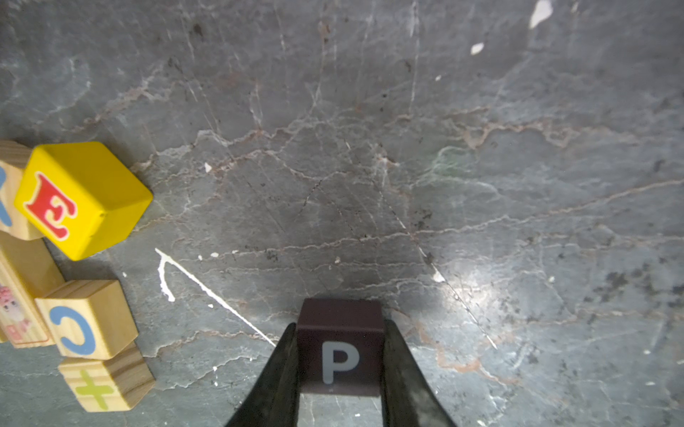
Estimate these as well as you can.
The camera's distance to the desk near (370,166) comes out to 3.2 inches.
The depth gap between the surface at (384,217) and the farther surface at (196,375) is 1.5 inches.
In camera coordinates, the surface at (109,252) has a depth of 4.3 inches.
